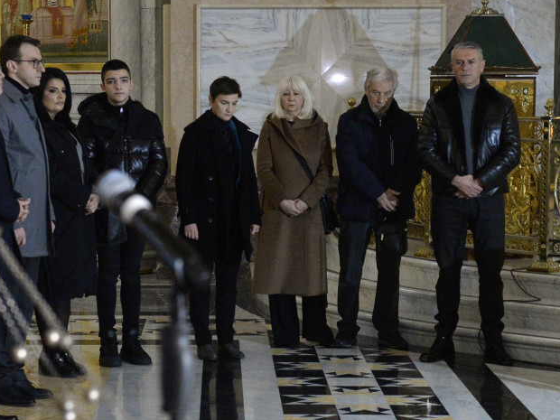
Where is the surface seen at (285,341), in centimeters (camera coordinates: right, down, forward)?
(4, 81, 723)

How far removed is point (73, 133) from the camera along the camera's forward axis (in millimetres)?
6235

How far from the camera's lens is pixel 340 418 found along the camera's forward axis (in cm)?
550

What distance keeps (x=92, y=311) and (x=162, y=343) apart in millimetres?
6938

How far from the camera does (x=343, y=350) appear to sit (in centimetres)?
712

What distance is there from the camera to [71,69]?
10.5 metres

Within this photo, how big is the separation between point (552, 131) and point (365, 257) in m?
1.49

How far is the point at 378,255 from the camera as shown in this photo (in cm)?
714

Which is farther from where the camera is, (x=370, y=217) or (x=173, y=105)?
(x=173, y=105)

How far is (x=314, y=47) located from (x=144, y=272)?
2.38 metres

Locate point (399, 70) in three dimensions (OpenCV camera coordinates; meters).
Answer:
(0.99, -1.16, 9.87)

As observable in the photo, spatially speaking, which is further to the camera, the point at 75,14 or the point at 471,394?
the point at 75,14

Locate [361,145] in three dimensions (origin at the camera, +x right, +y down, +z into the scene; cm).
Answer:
(49, -38, 707)

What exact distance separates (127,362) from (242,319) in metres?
1.80

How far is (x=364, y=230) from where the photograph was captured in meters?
7.11

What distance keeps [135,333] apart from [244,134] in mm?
1306

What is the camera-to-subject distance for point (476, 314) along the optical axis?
7.36m

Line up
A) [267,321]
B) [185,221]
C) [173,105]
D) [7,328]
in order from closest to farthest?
[7,328] < [185,221] < [267,321] < [173,105]

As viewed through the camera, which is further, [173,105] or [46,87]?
[173,105]

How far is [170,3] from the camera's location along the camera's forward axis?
33.4 feet

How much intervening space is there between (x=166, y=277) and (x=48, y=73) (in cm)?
374

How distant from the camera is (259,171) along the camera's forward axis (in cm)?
706

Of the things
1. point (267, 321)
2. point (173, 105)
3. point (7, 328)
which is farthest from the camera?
point (173, 105)
